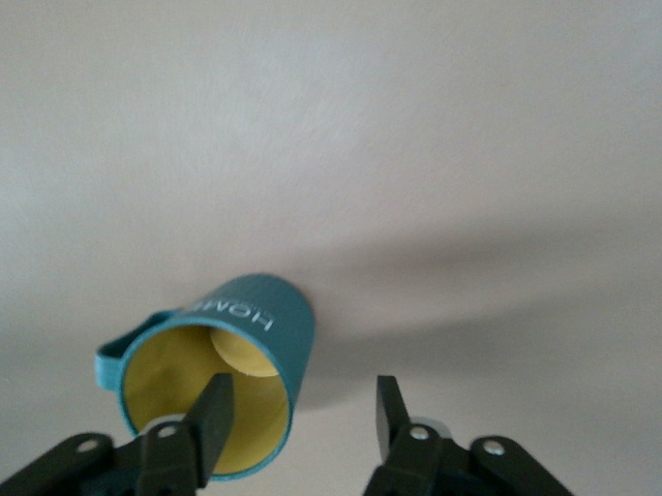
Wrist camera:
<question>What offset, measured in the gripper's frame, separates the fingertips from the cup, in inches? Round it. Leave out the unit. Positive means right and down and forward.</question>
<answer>-1, -1, +1</answer>
